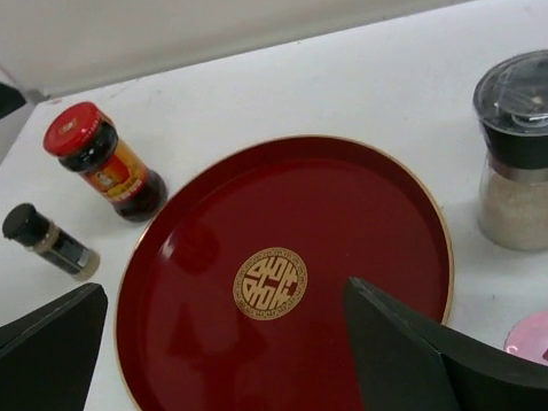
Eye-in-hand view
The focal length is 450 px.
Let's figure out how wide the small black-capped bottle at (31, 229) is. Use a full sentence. The small black-capped bottle at (31, 229) measures 3.4 cm across.
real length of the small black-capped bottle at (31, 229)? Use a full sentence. In the real world, the longest dimension of the small black-capped bottle at (31, 229) is about 11.1 cm.
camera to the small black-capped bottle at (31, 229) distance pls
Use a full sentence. From where the picture was taken, the small black-capped bottle at (31, 229) is about 44.3 cm away.
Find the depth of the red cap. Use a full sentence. The red cap has a depth from the camera of 43.1 cm.
